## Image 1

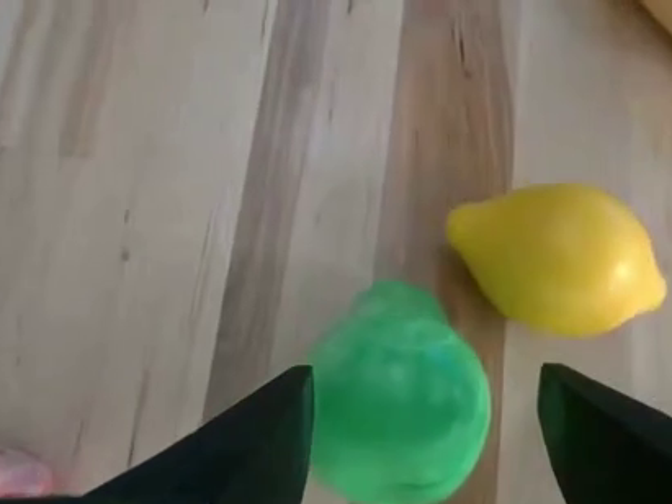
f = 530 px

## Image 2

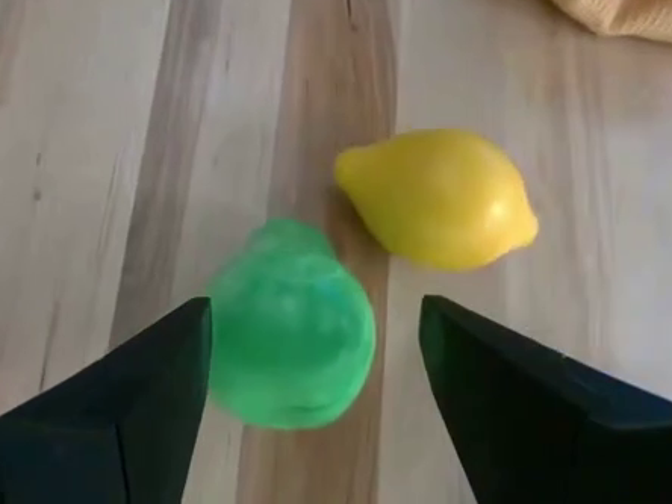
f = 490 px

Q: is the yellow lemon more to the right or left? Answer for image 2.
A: Right.
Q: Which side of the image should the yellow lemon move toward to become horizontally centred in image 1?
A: Left.
